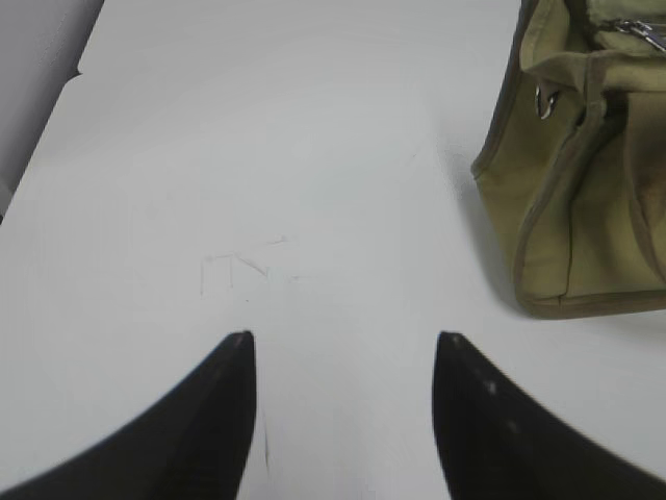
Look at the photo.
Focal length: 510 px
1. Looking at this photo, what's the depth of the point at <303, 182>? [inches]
About 15.0 inches.
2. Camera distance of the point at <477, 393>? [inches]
About 3.5 inches.
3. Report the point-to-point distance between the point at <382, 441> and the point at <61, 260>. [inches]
About 9.1 inches.
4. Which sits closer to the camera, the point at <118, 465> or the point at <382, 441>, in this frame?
The point at <118, 465>.
